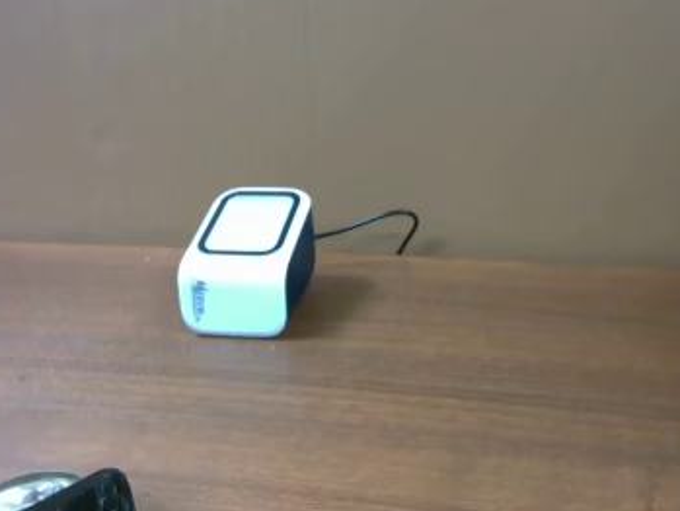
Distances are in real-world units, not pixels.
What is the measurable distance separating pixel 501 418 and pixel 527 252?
0.268 metres

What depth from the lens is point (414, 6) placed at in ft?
1.866

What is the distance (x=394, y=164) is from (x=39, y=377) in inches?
13.91

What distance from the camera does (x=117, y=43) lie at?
666 millimetres

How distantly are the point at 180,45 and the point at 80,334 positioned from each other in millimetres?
289

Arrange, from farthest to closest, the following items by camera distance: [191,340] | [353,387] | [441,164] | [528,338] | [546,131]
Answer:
[441,164], [546,131], [191,340], [528,338], [353,387]

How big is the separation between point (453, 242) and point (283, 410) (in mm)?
289

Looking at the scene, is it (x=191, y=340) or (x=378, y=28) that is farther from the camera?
(x=378, y=28)

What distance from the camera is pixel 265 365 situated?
48.7 cm

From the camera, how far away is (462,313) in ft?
1.738

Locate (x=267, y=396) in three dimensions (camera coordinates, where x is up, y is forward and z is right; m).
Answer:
(-0.098, 0.449, -0.048)

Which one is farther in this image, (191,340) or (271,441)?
(191,340)

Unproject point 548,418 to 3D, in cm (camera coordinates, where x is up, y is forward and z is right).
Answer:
(-10.6, 39.3, 13.5)

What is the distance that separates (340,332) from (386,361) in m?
0.059

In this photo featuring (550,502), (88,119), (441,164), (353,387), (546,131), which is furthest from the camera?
(88,119)

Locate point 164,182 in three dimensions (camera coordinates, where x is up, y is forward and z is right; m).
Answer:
(0.077, 0.714, -0.183)

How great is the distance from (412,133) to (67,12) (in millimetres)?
357

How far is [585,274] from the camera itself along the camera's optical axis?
575mm

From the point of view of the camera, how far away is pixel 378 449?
38.5cm

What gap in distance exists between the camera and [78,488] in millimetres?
89

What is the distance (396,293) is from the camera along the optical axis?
0.576 meters

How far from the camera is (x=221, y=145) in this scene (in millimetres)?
679

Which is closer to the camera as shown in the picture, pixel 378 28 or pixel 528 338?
pixel 528 338
